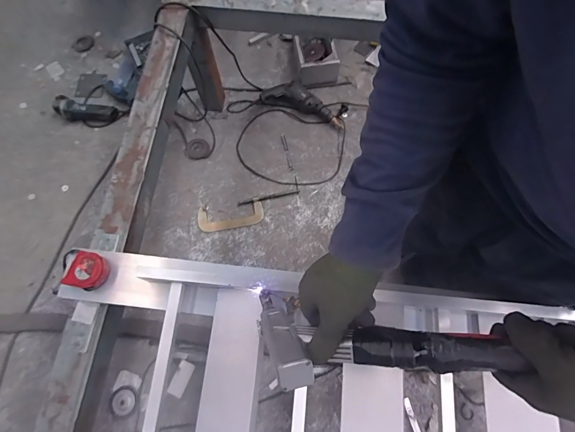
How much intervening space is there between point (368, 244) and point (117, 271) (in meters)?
0.528

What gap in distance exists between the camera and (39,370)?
45.14 inches

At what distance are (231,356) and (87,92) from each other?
1394 mm

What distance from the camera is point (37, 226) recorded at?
4.317ft

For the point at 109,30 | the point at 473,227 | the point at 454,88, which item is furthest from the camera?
the point at 109,30

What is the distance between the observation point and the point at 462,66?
0.313 m

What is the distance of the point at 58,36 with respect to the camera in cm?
157.1

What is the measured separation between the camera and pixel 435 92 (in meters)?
0.327

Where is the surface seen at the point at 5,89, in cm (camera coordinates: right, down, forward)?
(-120.6, -54.1, 151.1)

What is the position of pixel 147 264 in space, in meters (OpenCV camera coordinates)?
(-0.271, 0.093, 0.682)

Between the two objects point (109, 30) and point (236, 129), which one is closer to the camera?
point (236, 129)

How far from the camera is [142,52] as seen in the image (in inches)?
60.91

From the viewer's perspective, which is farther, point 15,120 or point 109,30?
point 109,30

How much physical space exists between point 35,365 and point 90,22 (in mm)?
1448

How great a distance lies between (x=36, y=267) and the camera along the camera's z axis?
4.128 feet

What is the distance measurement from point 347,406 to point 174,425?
2.312 feet

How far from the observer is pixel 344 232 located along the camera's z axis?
0.383m

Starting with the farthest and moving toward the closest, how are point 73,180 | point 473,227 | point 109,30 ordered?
point 109,30
point 73,180
point 473,227

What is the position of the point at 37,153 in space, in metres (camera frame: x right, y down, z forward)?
(-0.990, -0.249, 1.400)

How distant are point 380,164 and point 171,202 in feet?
3.625

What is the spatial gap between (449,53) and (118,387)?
49.41 inches

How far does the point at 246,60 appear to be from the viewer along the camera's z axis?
153.5 centimetres

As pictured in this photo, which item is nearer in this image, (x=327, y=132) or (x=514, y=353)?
(x=514, y=353)
